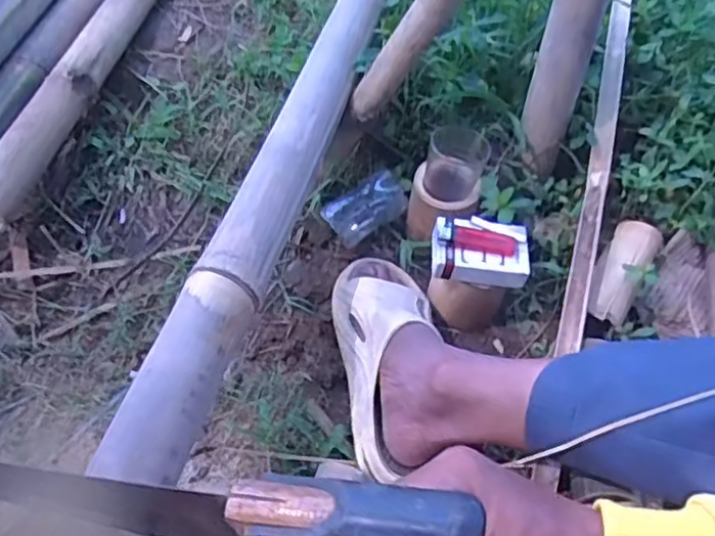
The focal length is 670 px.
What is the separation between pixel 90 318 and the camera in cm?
76.0

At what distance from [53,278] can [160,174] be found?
7.37 inches

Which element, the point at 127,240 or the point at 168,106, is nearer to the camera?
the point at 127,240

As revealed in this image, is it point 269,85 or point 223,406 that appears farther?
point 269,85

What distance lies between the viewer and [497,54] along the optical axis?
31.74 inches

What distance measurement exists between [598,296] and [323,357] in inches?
12.36

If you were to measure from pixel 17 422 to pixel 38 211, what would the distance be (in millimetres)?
269

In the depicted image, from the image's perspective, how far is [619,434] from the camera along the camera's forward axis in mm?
500

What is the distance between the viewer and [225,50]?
0.945 meters

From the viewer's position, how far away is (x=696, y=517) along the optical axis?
31.2cm

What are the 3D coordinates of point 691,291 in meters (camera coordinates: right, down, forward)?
(0.402, 0.028, 0.791)

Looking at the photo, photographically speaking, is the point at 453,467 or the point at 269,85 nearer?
the point at 453,467

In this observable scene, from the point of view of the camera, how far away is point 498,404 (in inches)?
22.54

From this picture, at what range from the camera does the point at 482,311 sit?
0.771 meters

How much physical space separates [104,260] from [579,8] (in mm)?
604

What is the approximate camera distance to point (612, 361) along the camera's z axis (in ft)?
1.757

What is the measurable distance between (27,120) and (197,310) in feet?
1.418

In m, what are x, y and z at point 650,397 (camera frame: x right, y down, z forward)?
(0.217, 0.096, 0.490)

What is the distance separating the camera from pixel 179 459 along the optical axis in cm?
47.0

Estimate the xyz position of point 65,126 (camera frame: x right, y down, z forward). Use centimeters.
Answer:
(-35.3, -17.2, 82.1)

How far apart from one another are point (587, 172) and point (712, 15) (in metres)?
0.272

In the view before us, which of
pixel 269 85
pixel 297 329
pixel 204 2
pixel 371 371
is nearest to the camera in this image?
pixel 371 371

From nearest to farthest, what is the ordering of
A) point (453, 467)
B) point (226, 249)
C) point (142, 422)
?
point (453, 467) → point (142, 422) → point (226, 249)
